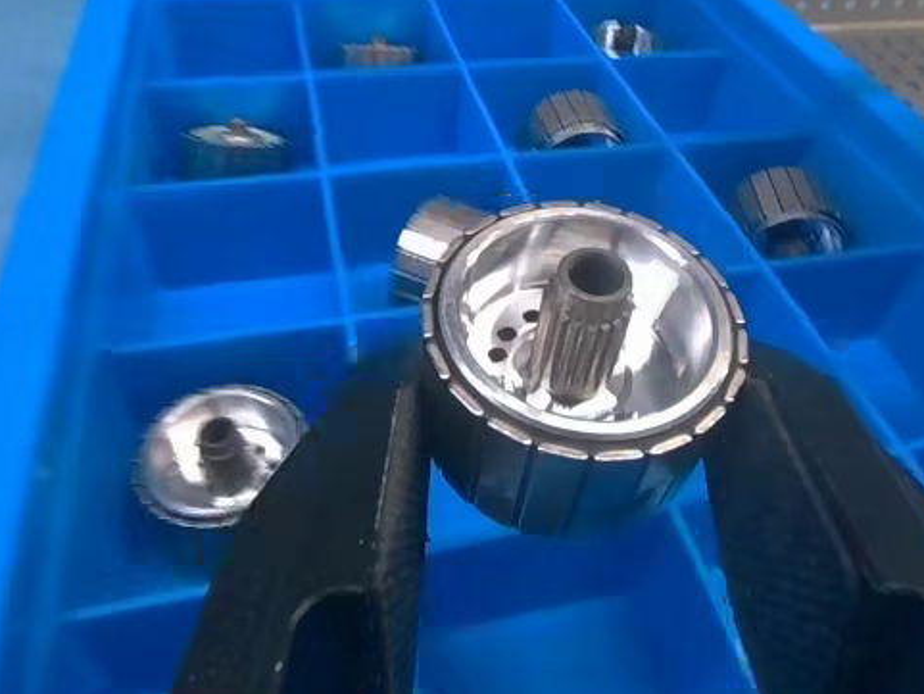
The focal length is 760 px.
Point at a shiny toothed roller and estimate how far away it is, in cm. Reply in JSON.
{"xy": [588, 345], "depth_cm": 8.4}
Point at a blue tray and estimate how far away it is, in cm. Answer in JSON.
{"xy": [148, 287], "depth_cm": 20.7}
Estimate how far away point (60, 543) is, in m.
0.120
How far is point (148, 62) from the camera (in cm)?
24.3
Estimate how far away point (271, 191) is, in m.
0.209
